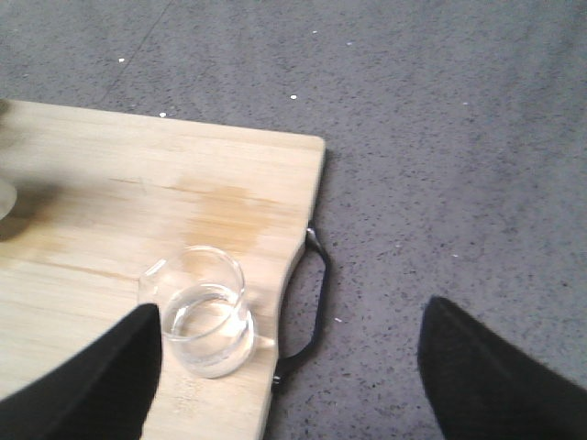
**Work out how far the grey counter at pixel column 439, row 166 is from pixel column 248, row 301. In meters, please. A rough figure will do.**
approximately 0.19 m

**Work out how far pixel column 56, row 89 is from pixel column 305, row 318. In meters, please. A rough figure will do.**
approximately 0.34 m

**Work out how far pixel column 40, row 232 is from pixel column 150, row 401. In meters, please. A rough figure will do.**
approximately 0.25 m

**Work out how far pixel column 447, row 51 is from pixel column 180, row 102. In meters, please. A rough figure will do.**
approximately 0.26 m

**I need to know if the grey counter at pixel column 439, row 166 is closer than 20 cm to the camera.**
no

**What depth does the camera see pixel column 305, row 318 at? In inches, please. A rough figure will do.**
approximately 11 in

